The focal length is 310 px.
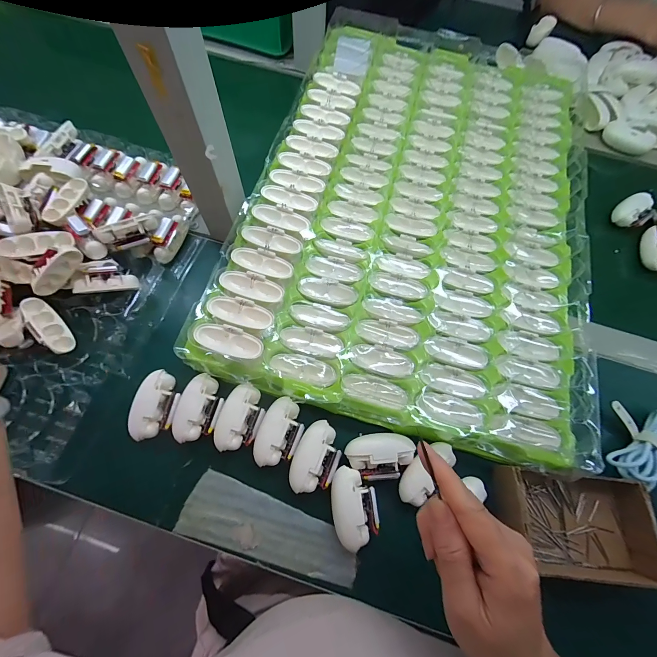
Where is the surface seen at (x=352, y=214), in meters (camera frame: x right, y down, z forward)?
(0.030, -0.143, 0.394)

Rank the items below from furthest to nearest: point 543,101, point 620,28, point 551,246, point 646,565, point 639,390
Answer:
point 620,28 → point 543,101 → point 551,246 → point 639,390 → point 646,565

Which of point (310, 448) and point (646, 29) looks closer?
point (310, 448)

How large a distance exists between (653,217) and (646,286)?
0.095 m

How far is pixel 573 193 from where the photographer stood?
40.3 centimetres

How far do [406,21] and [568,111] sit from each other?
32.1 centimetres

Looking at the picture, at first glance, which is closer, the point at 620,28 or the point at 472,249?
the point at 472,249

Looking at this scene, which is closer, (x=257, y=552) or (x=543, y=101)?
(x=257, y=552)

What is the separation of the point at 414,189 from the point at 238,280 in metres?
0.267

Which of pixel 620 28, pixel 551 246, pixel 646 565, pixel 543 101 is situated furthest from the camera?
pixel 620 28

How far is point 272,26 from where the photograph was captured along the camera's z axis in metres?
0.485

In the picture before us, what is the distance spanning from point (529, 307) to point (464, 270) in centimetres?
8.3

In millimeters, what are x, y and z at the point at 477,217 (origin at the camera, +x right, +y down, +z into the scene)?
(196, -146, 411)

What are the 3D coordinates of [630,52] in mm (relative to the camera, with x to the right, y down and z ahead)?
(515, -471, 535)

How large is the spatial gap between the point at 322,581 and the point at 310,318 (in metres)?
0.243

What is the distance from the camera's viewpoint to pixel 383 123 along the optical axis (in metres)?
0.460

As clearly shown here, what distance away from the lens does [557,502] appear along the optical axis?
0.300 meters

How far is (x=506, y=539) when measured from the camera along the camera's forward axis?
0.585ft

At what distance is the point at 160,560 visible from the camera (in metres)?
0.386

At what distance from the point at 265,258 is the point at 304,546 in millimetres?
283

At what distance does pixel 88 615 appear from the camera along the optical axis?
0.329 m

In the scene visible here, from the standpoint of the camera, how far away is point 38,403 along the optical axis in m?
0.301

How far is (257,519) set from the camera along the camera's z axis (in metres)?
0.287
